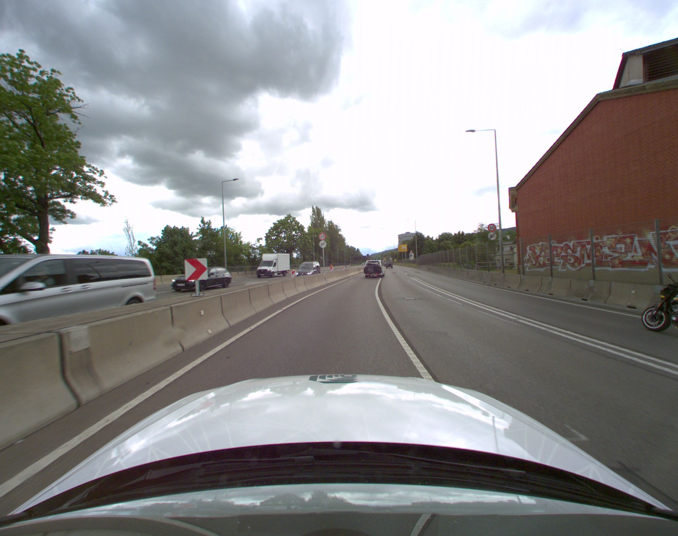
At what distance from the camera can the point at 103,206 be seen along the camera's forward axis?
66.1ft

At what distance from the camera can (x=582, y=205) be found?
1492 cm

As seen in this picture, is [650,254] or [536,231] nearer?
[650,254]

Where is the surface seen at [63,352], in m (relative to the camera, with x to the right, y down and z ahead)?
(-2.99, 0.90, 3.11)

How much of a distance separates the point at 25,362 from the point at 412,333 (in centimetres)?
610

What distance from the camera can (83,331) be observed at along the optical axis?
133 inches

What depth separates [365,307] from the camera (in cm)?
1039

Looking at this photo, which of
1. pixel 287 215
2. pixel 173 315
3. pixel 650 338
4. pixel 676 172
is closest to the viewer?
pixel 173 315

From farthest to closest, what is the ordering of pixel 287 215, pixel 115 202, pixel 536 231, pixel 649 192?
pixel 287 215 → pixel 115 202 → pixel 536 231 → pixel 649 192

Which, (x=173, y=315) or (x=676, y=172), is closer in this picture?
(x=173, y=315)

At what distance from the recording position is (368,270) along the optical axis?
2976cm

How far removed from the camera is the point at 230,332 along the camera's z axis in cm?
660

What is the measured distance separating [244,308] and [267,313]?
85 centimetres

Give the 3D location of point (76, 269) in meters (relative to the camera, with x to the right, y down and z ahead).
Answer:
(-6.22, 0.04, 6.76)

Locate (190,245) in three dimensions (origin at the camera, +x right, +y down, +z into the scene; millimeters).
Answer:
(-17214, -2606, 33245)

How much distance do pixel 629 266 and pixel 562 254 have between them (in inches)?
147

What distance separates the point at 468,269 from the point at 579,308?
17271 mm

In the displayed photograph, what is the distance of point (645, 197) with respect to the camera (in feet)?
39.1

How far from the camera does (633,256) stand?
12.6 meters

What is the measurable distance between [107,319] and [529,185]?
21.9 meters

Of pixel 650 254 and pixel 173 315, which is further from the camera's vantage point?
pixel 650 254

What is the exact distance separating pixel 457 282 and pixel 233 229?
32.6 metres

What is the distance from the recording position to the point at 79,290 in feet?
21.0
